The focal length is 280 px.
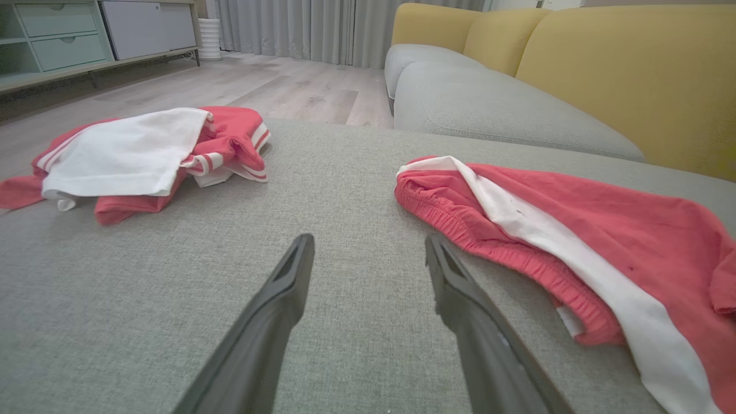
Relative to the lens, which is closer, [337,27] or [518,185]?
[518,185]

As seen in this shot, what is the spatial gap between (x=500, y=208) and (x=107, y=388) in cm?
24.6

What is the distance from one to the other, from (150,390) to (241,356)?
11.5 centimetres

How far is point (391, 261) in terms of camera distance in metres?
0.20

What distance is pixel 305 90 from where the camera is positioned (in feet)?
6.95

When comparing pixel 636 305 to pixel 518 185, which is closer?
pixel 636 305

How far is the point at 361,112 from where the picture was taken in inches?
70.72

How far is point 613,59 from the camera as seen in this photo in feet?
2.76

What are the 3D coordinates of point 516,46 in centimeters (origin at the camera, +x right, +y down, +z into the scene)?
(79.5, -93.5, 148.1)

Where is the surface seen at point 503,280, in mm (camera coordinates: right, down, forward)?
(93, 42, 192)

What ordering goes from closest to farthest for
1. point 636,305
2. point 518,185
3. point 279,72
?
point 636,305
point 518,185
point 279,72

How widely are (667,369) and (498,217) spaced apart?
0.12 meters

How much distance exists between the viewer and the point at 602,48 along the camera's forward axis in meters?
0.89

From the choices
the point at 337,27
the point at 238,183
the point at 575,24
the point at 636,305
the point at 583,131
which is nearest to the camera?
the point at 636,305

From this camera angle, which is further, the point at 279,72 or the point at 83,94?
the point at 279,72

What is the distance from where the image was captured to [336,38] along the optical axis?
3234mm

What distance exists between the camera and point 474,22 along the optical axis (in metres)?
2.30

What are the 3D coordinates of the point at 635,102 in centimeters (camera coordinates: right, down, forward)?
(74.2, -32.8, 74.7)

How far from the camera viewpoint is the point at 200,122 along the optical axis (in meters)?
0.26

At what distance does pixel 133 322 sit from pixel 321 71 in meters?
3.16

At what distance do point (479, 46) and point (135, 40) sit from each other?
7.736 ft

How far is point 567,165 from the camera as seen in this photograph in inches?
14.19

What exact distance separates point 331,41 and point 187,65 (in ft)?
5.25
